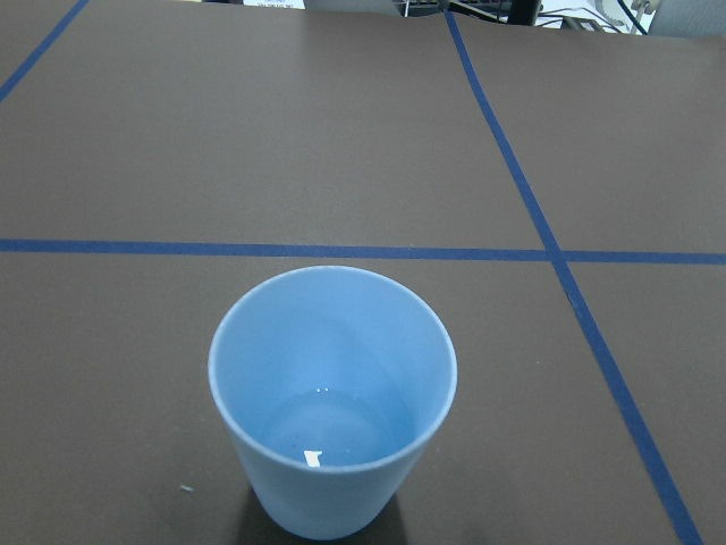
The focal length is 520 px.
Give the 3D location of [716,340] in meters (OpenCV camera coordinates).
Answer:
(0.200, 0.039, 0.295)

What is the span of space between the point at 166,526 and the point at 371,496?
91mm

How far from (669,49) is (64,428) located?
2.308ft

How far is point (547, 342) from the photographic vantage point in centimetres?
28.2

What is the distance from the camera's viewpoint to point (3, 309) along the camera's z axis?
26.3 centimetres

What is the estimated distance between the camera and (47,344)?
0.25 metres

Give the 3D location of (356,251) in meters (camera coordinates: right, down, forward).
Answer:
(-0.004, -0.012, 0.318)

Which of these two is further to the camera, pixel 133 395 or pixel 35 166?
pixel 35 166

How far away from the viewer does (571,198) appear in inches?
14.95

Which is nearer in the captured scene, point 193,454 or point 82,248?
point 193,454

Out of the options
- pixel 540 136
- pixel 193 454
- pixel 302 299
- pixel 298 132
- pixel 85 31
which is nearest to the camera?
pixel 302 299

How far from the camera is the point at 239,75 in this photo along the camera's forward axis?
0.47 meters

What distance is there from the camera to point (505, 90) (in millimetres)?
494

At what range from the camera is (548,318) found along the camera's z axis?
29.5cm

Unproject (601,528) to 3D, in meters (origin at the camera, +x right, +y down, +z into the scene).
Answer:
(0.098, 0.106, 0.215)

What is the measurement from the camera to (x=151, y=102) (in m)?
0.42

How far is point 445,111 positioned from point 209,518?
36.7 cm

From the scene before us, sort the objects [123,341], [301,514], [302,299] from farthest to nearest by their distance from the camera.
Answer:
1. [123,341]
2. [302,299]
3. [301,514]

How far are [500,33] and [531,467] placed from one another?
0.52 m

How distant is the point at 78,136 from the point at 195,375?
0.758ft

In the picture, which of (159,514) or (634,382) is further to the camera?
(634,382)

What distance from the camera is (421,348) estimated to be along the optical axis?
7.36 inches

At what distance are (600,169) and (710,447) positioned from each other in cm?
23.3
